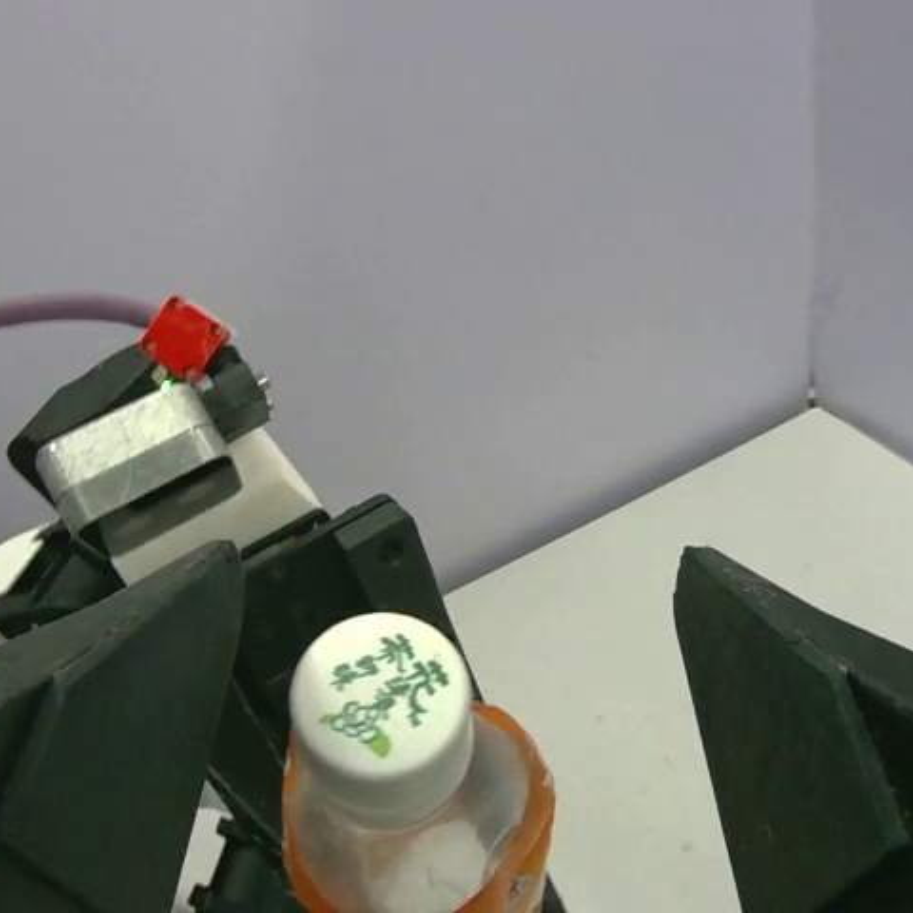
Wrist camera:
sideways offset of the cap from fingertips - 1.2 cm left
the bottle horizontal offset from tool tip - 0.5 cm left
